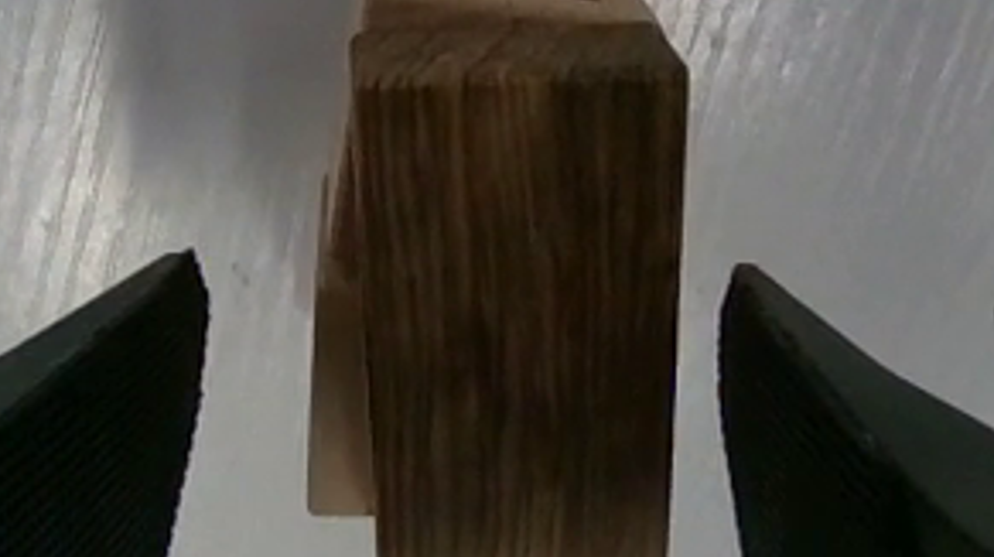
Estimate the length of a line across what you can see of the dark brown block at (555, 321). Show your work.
Actual size ≈ 2.9 cm
Edges: (363, 321), (674, 321)
Size in the image = 674 − 363 = 311 px
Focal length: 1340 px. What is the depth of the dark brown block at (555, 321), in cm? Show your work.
Distance from the camera = focal length × actual size ÷ size in the image = 1340 × 2.9 ÷ 311 = 12.5 cm
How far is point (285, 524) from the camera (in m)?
0.205
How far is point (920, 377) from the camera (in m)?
0.206
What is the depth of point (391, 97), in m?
0.116
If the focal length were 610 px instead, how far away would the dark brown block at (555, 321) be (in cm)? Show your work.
Distance from the camera = focal length × actual size ÷ size in the image = 610 × 2.9 ÷ 311 = 5.7 cm
